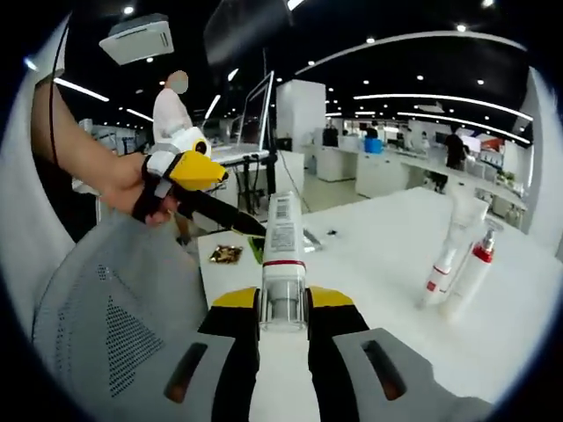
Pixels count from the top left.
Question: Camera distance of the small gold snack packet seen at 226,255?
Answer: Around 370 mm.

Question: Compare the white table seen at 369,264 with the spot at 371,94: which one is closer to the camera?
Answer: The white table seen at 369,264.

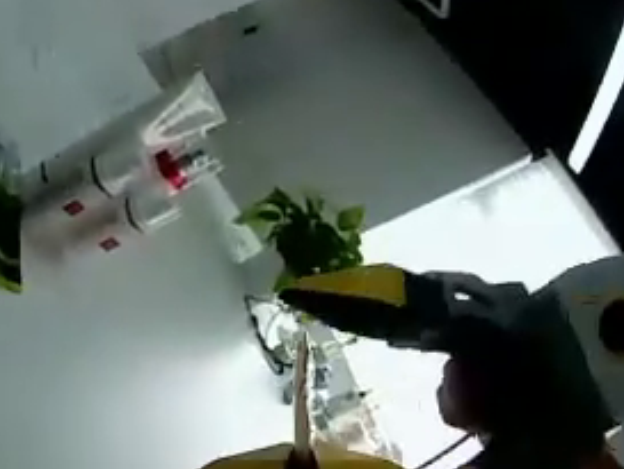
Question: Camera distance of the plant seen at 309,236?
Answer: Around 1296 mm.

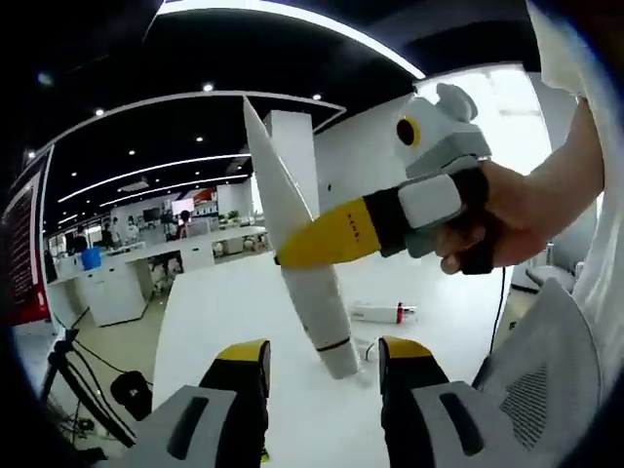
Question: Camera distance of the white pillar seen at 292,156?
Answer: Around 2891 mm.

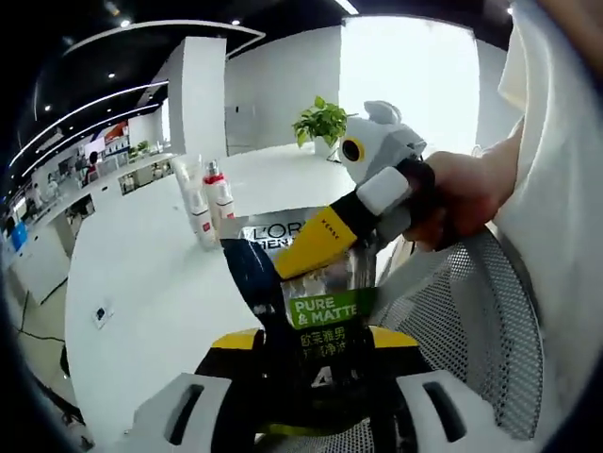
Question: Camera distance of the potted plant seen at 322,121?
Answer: Around 998 mm.

